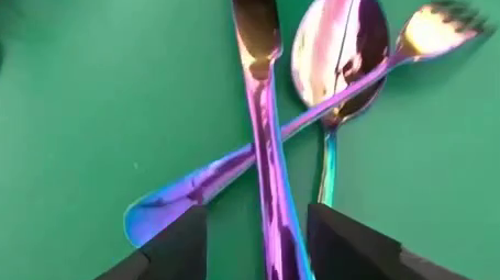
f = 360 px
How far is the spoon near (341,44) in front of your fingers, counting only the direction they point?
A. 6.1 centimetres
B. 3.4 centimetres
A
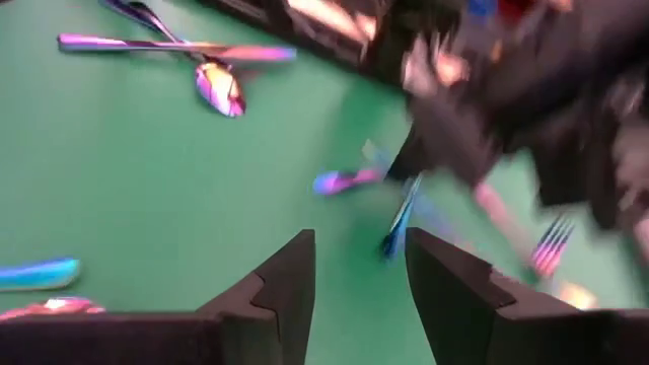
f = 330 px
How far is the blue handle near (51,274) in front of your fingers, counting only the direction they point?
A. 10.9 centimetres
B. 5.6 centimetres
B
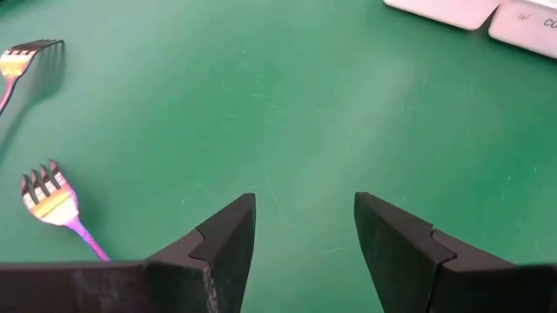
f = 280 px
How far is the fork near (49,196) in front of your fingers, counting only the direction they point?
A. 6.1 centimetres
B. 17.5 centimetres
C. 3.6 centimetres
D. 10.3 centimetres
A
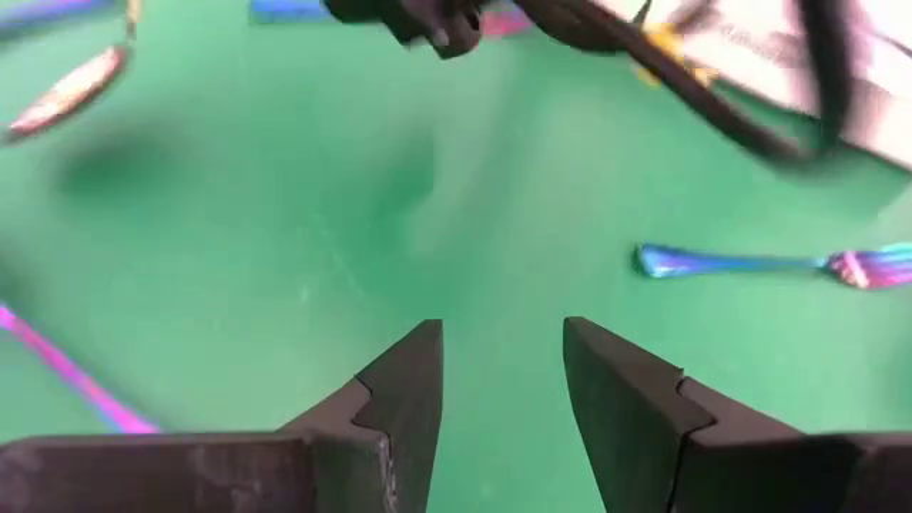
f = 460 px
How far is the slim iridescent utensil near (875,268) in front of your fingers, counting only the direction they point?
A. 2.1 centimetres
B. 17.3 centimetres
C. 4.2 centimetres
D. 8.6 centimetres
B
